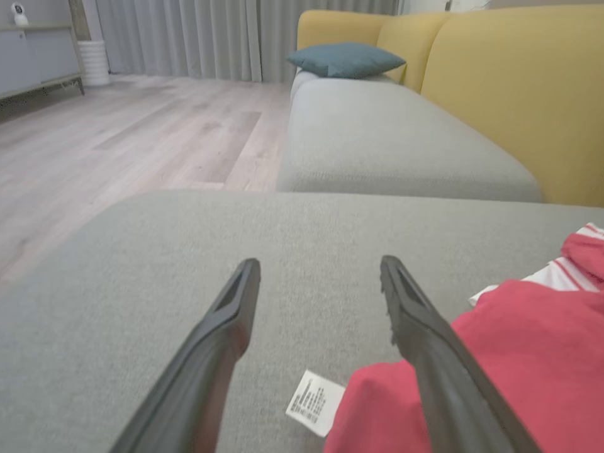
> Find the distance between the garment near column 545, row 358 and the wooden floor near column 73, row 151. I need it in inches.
75.4
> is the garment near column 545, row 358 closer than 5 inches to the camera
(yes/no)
No
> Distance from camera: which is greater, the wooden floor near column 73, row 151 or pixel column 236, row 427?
wooden floor near column 73, row 151
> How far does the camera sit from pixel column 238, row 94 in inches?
112.7
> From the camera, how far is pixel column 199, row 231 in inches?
13.9
